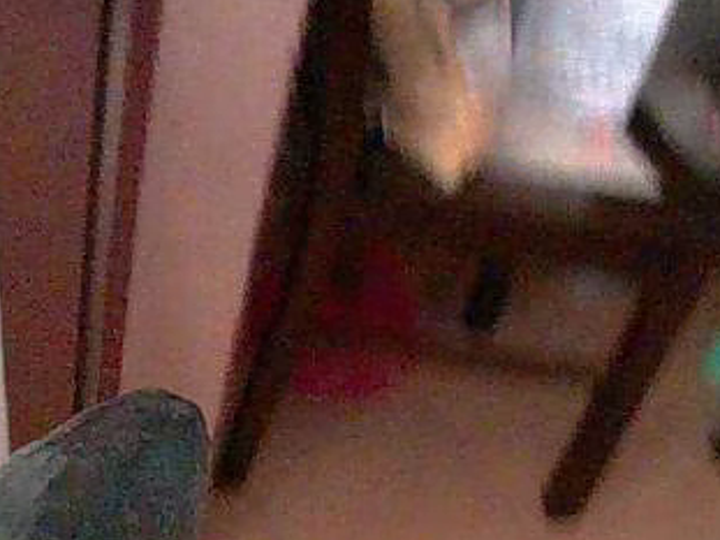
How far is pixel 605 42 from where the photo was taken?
34.00 inches

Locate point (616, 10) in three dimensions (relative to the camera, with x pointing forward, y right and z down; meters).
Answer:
(0.846, 0.229, -0.228)

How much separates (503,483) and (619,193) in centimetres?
31.6

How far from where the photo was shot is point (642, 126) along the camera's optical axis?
942 millimetres

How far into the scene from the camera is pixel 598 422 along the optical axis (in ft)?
2.969

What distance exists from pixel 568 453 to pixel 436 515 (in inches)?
6.21

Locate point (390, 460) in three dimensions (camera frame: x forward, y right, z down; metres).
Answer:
(0.933, 0.031, 0.192)

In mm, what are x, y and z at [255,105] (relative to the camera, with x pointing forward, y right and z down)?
(615, -65, -103)

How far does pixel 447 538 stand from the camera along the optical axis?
0.877m

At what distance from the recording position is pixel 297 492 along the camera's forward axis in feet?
2.892

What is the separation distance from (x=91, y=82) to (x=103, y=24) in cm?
3.2

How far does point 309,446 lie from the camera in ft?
3.031

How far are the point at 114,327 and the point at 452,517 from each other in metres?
0.411

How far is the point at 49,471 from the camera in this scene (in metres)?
0.077

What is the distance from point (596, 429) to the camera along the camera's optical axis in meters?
0.911

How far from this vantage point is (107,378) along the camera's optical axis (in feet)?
2.191
